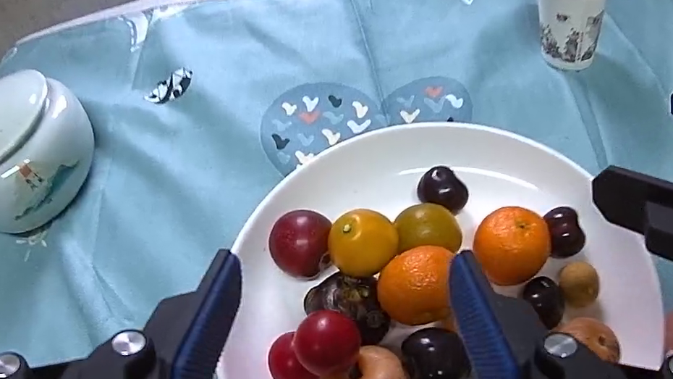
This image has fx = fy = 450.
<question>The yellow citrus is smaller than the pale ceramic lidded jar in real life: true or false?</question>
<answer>true</answer>
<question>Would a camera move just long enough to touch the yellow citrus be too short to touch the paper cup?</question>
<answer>yes</answer>
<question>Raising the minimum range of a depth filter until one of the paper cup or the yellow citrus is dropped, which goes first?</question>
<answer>the yellow citrus</answer>
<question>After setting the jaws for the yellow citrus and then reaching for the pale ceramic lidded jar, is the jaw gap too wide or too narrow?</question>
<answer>too narrow</answer>
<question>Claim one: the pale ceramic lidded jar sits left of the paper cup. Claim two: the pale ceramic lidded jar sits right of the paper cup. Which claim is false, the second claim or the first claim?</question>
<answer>the second claim</answer>
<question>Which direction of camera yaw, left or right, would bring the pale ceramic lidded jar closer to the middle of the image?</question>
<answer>left</answer>
